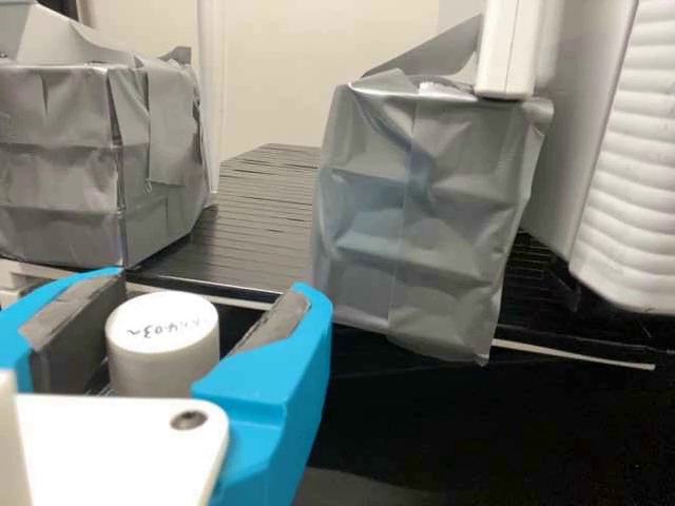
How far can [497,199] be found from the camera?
0.615ft

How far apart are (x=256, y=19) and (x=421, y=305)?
0.716 meters

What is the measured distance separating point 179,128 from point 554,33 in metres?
0.224

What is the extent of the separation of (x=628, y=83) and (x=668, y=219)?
0.052 m

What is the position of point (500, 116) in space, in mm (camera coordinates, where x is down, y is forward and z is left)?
(-52, 176, -62)

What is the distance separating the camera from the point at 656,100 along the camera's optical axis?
157 mm

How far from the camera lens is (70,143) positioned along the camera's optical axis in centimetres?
24.9

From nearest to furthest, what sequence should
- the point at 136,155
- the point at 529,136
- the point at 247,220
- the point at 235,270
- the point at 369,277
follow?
the point at 529,136 < the point at 369,277 < the point at 136,155 < the point at 235,270 < the point at 247,220

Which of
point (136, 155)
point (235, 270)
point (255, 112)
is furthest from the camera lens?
point (255, 112)

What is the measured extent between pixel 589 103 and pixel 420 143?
2.98 inches

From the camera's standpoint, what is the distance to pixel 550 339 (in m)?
0.238

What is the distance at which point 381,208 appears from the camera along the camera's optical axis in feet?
0.657

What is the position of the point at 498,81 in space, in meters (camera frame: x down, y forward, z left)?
(-0.061, 0.165, -0.057)

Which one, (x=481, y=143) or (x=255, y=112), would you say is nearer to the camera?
(x=481, y=143)

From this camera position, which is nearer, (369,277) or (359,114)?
(359,114)

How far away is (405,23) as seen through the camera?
0.724 m

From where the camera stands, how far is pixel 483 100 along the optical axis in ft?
0.574

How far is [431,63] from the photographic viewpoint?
24.2 centimetres

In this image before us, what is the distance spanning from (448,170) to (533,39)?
53mm

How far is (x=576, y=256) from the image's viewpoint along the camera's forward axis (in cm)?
19.9

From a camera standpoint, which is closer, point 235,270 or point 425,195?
point 425,195

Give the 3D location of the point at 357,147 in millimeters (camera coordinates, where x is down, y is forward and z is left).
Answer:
(-45, 193, -8)

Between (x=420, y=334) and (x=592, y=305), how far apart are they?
7.6cm
